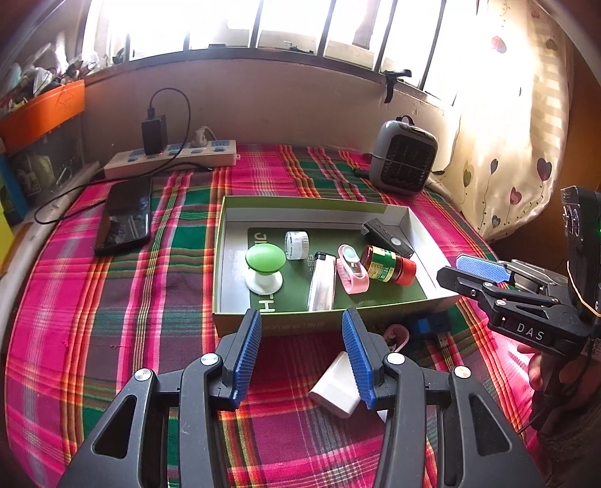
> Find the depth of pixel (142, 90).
29.7 centimeters
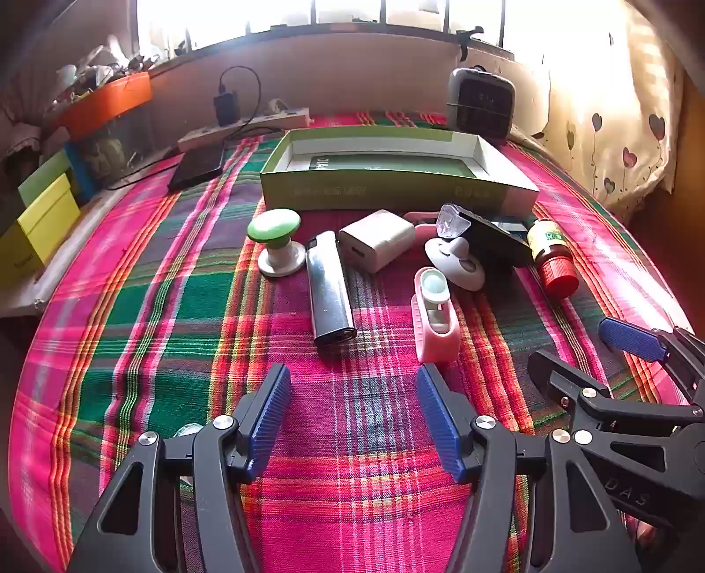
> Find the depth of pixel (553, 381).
9.6 centimeters
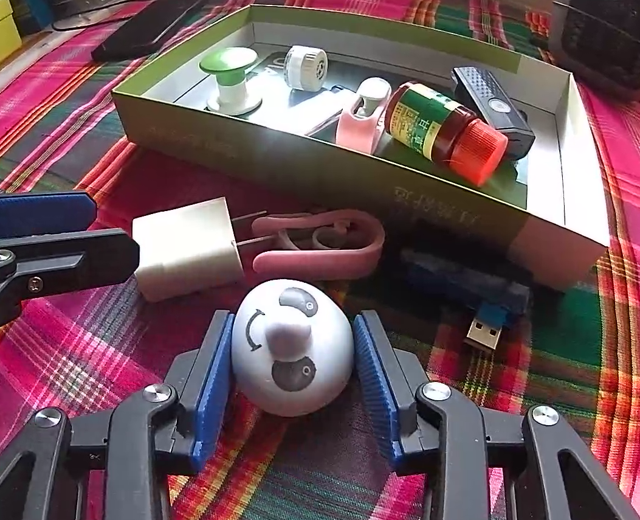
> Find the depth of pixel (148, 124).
16.8 centimeters
